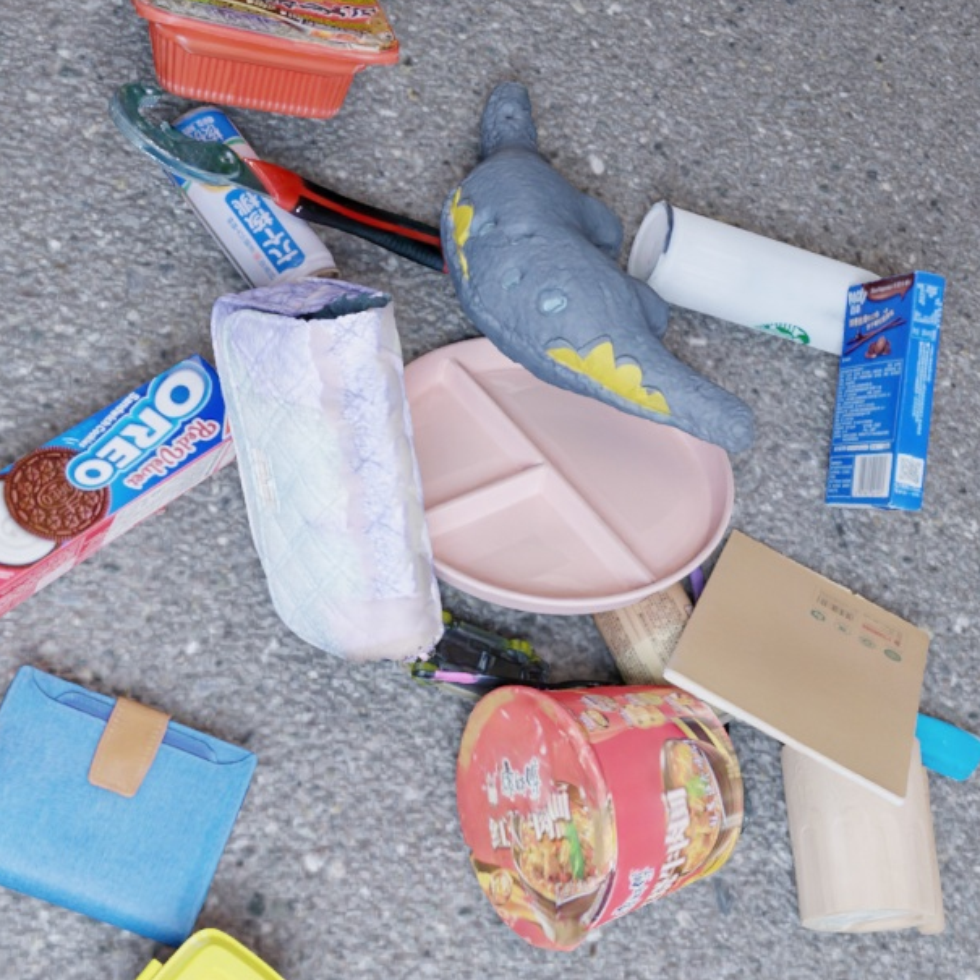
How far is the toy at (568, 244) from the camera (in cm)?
95.4
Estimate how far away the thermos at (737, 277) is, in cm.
107.1
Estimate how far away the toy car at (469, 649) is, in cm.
85.8
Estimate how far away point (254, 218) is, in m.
0.905
